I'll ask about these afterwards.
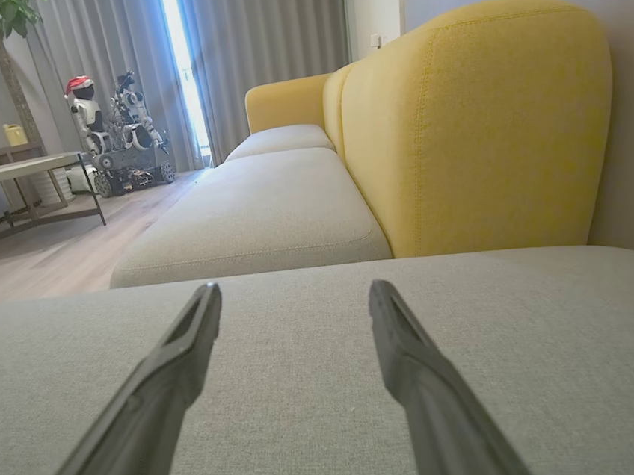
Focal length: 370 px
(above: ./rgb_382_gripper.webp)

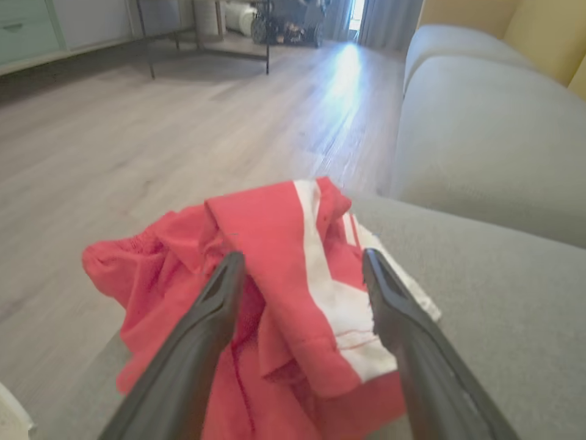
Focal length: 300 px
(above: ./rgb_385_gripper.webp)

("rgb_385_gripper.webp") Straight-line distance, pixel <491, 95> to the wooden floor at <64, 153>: 141.7 cm.
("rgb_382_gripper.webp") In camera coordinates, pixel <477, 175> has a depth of 58.2 cm.
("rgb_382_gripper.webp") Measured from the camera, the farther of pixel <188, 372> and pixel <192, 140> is pixel <192, 140>.
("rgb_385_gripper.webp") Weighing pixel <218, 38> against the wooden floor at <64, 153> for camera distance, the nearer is the wooden floor at <64, 153>.
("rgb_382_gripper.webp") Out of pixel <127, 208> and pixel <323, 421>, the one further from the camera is pixel <127, 208>.
